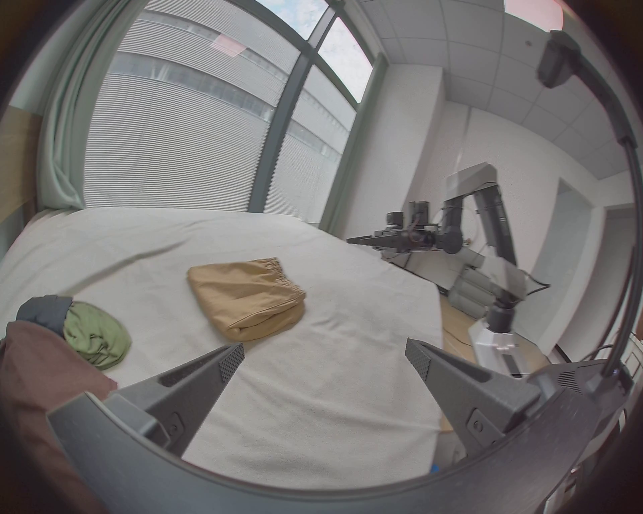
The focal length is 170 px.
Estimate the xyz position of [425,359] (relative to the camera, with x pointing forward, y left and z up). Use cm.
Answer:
(6.3, -4.6, -4.6)

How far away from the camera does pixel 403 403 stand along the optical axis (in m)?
0.248

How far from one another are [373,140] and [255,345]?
7.807ft

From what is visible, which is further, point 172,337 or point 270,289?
point 270,289

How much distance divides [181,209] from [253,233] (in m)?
0.524

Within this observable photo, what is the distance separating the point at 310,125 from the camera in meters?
1.429

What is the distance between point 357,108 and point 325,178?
1.111 m

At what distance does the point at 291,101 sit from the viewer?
3.675 ft

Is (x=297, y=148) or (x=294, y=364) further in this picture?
(x=297, y=148)

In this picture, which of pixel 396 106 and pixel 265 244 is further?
pixel 396 106

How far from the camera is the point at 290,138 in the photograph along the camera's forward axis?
1.347 meters

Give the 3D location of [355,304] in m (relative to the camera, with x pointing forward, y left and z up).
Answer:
(0.539, -0.110, -0.148)

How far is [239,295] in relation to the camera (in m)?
0.348

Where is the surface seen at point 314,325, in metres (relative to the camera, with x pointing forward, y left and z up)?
(0.398, 0.016, -0.161)

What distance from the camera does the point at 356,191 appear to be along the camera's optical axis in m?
2.069

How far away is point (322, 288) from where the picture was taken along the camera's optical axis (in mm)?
566

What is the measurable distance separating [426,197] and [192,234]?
2752 mm

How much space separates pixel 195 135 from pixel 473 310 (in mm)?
3303

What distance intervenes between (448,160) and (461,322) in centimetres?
225.8

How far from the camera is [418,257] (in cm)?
242.1

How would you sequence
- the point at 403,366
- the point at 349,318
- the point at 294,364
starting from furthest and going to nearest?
1. the point at 349,318
2. the point at 403,366
3. the point at 294,364

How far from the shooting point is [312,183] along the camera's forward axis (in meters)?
1.828

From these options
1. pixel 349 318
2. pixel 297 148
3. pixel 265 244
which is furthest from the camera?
pixel 297 148
